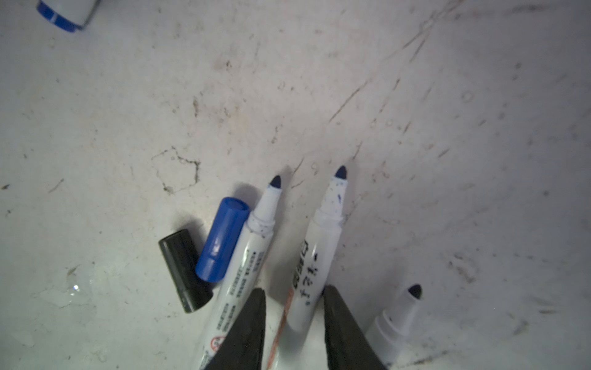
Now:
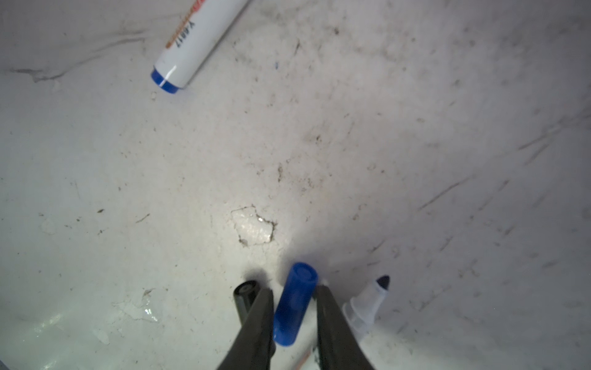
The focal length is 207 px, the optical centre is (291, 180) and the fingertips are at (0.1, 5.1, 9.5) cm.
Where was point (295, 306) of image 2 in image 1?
[226, 238]
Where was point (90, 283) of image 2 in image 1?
[3, 277]
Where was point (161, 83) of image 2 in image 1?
[53, 18]
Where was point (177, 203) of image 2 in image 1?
[93, 161]
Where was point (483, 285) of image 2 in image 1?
[394, 185]
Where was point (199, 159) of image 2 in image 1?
[110, 106]
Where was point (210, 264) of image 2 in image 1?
[136, 222]
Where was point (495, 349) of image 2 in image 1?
[414, 246]
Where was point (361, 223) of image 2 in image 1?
[280, 145]
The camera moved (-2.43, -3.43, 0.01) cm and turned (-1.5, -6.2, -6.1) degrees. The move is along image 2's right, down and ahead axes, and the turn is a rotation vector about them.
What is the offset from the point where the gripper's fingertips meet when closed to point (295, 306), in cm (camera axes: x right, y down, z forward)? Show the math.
Match in image 1: (226, 238)
Lens distortion: small
Without the rotation = (226, 238) rotated by (1.5, 6.2, 6.1) degrees = (245, 225)
Disparity in y = 225 - 306 = -81 px
Pixels from centre = 225 - 180 = 45 px
Depth = (focal length * move down - pixels from centre * move ahead) / disparity = (207 * (-3.43) - 45 * 0.01) / (-81) = (-710.01 - 0.45) / (-81) = -710.46 / (-81) = 8.8 cm
Right of the camera ≈ 0.2 cm
Down from the camera ≈ 5.0 cm
From the fingertips = (right, down, depth) - fingertips = (0.2, 5.0, 8.8) - (0.1, 5.1, 9.5) = (0.1, -0.1, -0.7) cm
Would the fingertips close on that exact spot? yes
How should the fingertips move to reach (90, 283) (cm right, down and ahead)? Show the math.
Match in image 1: (3, 277)
Lens distortion: small
Without the rotation = (3, 277) rotated by (1.5, 6.2, 6.1) degrees = (56, 233)
Disparity in y = 233 - 283 = -50 px
Pixels from centre = 233 - 180 = 53 px
Depth = (focal length * move down - pixels from centre * move ahead) / disparity = (207 * (-3.43) - 53 * 0.01) / (-50) = (-710.01 - 0.53) / (-50) = -710.54 / (-50) = 14.2 cm
Right of the camera ≈ -13.8 cm
Down from the camera ≈ 6.6 cm
From the fingertips = (right, down, depth) - fingertips = (-13.8, 6.6, 14.2) - (0.1, 5.1, 9.5) = (-13.9, 1.5, 4.7) cm
Would the fingertips close on that exact spot? no
